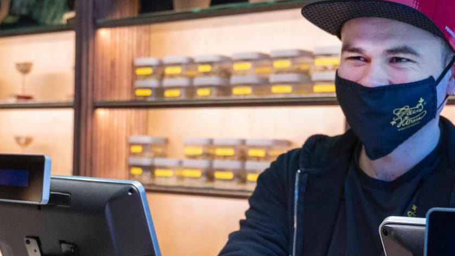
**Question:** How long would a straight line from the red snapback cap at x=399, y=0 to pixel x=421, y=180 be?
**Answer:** The direct distance between the red snapback cap at x=399, y=0 and pixel x=421, y=180 works out to 0.30 m.

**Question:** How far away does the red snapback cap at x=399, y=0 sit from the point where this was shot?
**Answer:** The red snapback cap at x=399, y=0 has a depth from the camera of 1.70 m.

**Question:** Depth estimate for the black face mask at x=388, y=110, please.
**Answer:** The camera depth at the black face mask at x=388, y=110 is 1.78 m.

